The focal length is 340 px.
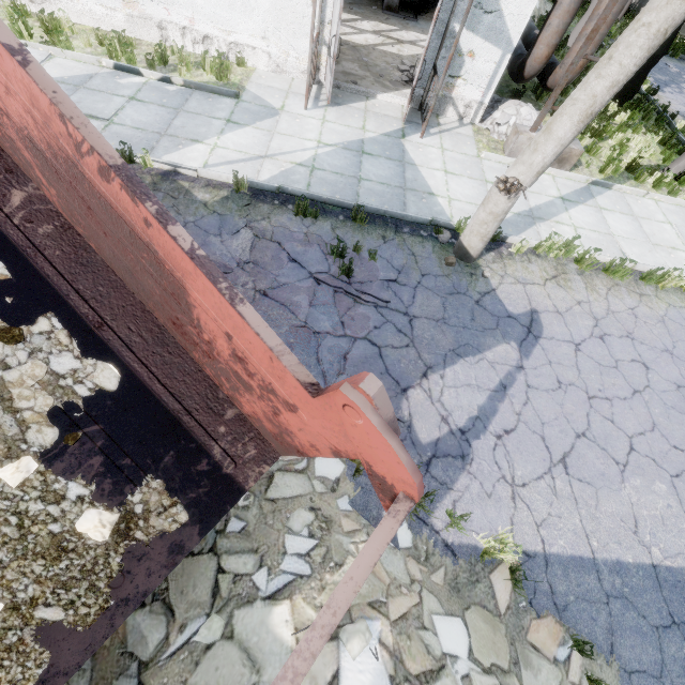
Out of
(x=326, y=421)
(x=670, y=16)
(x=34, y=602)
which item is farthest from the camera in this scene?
(x=670, y=16)

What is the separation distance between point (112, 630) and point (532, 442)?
15.9ft

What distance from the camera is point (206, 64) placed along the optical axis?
26.4ft

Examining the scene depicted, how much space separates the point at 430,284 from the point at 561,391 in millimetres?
2649

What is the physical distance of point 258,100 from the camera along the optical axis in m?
8.15

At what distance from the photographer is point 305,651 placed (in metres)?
1.05

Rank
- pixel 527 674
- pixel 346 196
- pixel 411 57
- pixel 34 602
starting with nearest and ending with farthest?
pixel 34 602
pixel 527 674
pixel 346 196
pixel 411 57

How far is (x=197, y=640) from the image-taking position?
2730 mm

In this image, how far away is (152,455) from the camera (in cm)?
232

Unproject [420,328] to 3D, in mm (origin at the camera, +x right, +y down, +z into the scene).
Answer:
(1232, -229, 5438)

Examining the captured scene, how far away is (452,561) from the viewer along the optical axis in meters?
3.80

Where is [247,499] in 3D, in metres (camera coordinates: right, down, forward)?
(-0.97, 1.61, 3.51)

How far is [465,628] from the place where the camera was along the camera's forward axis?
128 inches

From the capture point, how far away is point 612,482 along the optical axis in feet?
15.3

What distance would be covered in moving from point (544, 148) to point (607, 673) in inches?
242

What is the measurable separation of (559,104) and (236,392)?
14.4 metres

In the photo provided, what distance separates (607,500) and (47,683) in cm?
573

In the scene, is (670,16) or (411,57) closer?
(670,16)

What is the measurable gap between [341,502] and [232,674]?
166cm

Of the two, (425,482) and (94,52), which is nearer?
(425,482)

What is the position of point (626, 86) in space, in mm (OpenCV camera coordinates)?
(10021, -9040, 12078)

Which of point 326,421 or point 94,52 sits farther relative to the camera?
point 94,52

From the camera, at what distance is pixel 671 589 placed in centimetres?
407
